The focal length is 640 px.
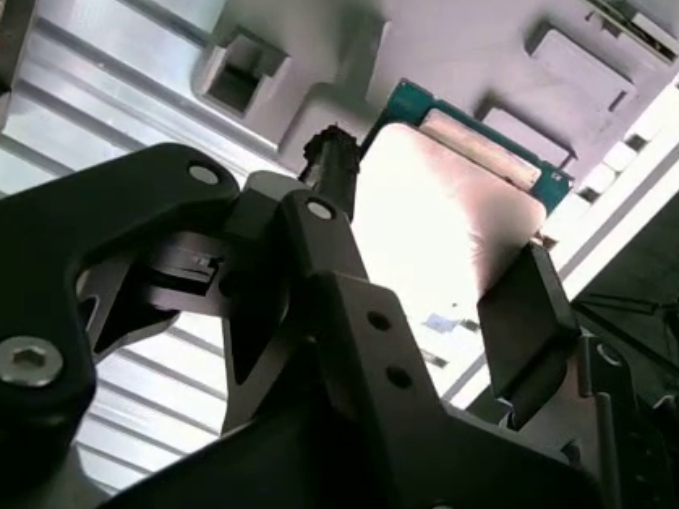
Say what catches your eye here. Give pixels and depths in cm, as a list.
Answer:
- cpu (439, 208): 14.5 cm

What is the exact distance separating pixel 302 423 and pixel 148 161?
5.2cm

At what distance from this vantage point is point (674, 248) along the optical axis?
1313 millimetres

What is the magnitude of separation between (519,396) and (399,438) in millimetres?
68

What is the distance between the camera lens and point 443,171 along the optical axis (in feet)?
0.46

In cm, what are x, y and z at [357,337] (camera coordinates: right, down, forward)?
(0.2, 1.1, 8.3)

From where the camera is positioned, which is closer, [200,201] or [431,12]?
[200,201]

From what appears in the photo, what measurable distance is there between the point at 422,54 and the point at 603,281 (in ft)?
3.86

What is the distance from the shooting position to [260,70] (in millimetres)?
327

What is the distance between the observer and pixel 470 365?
0.45 metres

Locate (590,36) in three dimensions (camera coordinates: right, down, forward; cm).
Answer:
(12.8, -11.1, 31.8)

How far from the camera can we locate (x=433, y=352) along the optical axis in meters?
0.45

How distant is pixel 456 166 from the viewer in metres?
0.14

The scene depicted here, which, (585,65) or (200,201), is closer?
(200,201)

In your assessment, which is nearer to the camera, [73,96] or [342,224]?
[342,224]

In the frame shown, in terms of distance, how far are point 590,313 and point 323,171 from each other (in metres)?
1.31

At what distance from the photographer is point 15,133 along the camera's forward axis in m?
0.39

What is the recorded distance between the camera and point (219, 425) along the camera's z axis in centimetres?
51.2
